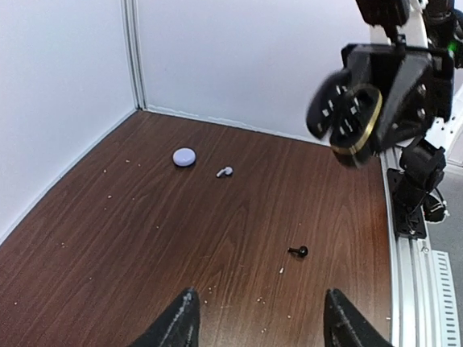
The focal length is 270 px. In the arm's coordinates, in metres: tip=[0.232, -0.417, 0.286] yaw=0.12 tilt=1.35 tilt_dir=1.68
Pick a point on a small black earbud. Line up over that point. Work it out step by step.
Small black earbud: pixel (299, 251)
Going straight down, the gripper lands: below the image
Offset right in the image ≈ 0.074 m
Offset up in the image ≈ 0.205 m
Image right, in the arm's axes = (cos(yaw), sin(yaw)) = (cos(0.12), sin(0.12)) = (0.993, 0.120)
Image up, in the arm's axes = (-sin(yaw), cos(yaw)) = (-0.120, 0.993)
Move = offset right × image right + offset up × image up = 0.074 × (0.993, 0.120) + 0.205 × (-0.120, 0.993) = (0.049, 0.212) m
Target = tip + move = (0.232, -0.417) + (0.049, 0.212) = (0.281, -0.205) m
Distance to move = √(0.049² + 0.212²) = 0.218 m
Already lined up (within 0.02 m)? 0.218 ≥ 0.02, so no
